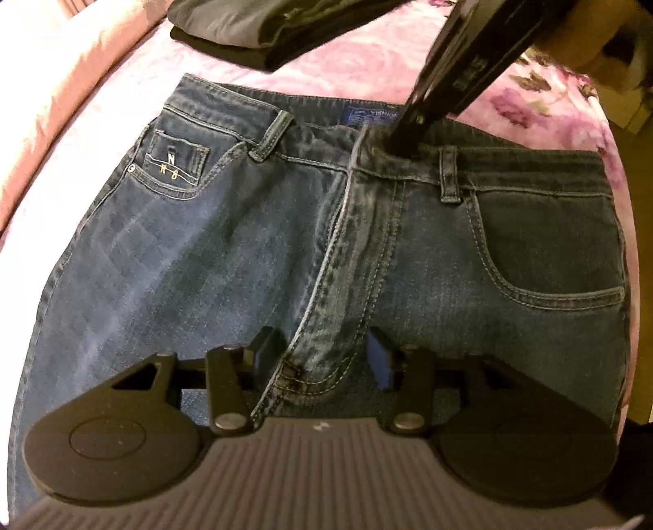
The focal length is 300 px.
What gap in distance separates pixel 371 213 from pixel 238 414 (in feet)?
0.35

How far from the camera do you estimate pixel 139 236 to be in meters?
0.17

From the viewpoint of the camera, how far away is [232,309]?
0.15 m

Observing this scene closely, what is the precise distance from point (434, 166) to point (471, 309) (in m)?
0.07

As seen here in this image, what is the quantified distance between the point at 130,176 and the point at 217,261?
11.2 centimetres

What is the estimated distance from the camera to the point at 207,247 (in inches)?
6.13

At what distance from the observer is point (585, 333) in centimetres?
10.8

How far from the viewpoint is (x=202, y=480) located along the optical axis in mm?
41

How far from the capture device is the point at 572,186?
124mm

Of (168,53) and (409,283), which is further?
(168,53)

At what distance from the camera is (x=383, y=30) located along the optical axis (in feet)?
0.64

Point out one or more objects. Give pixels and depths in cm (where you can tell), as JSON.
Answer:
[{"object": "pink floral bedspread", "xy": [367, 61]}, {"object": "inner label", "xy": [374, 116]}, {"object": "folded black garment", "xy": [261, 29]}, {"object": "jeans", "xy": [196, 261], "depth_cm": 15.4}]

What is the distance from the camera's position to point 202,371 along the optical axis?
0.09 m

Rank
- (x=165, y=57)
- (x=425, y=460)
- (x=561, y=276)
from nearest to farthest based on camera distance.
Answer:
(x=425, y=460) → (x=561, y=276) → (x=165, y=57)

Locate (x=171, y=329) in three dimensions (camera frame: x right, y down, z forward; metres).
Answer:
(-0.087, 0.033, 0.148)

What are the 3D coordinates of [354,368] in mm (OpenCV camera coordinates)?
(11, 45, 133)

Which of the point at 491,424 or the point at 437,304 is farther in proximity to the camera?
the point at 437,304
